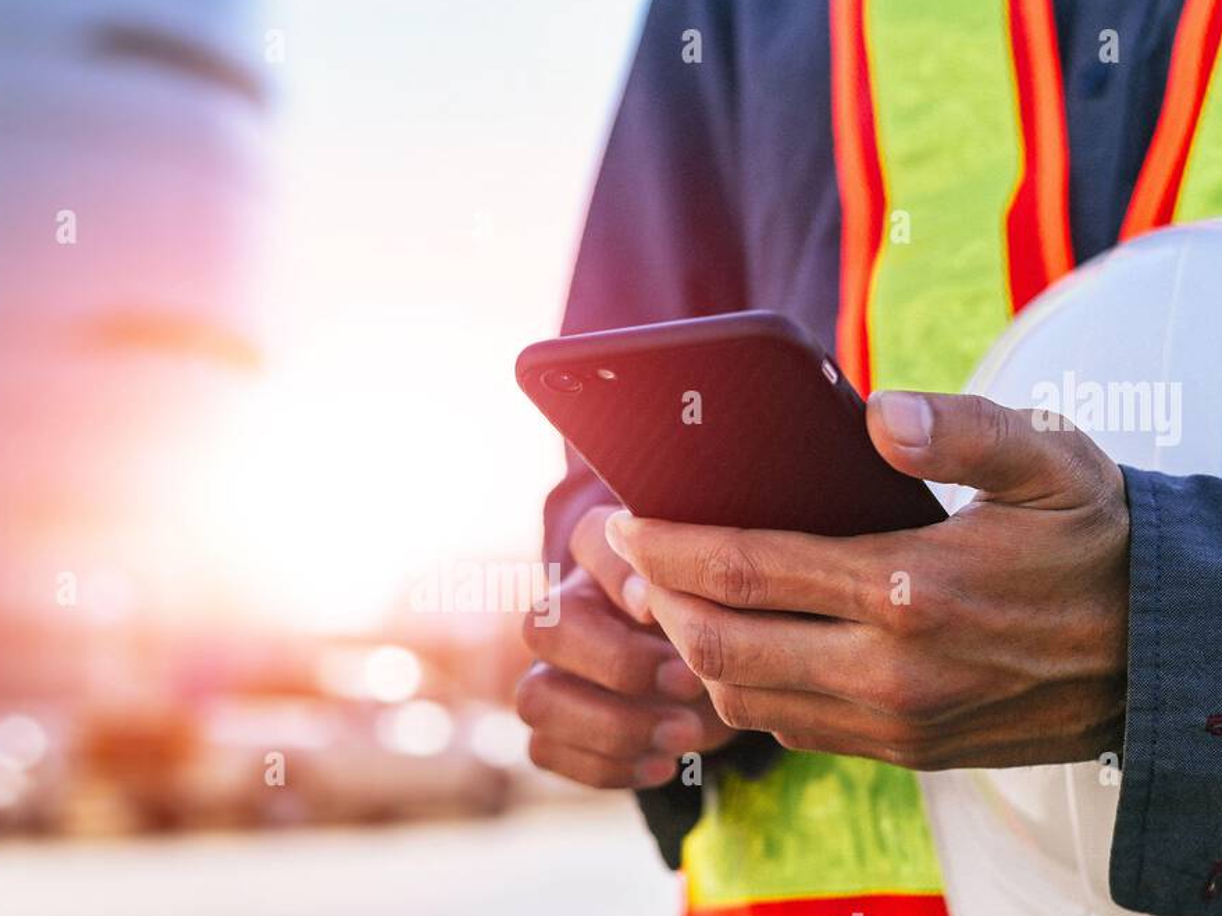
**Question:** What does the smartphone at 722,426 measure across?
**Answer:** About 5.8 centimeters.

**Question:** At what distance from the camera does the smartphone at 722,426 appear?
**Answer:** 69.2 centimeters.

